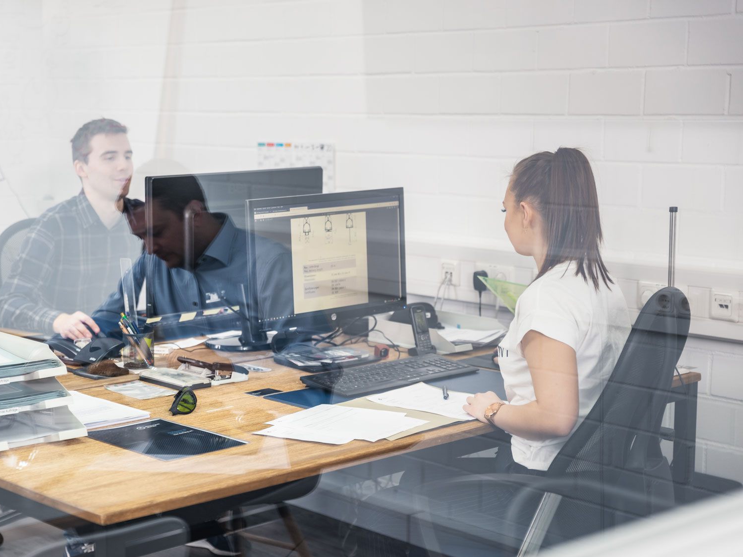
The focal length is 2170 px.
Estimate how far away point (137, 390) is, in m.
5.106
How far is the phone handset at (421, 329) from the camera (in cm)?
550.5
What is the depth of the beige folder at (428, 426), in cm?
501.5
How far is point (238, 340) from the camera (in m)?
5.532
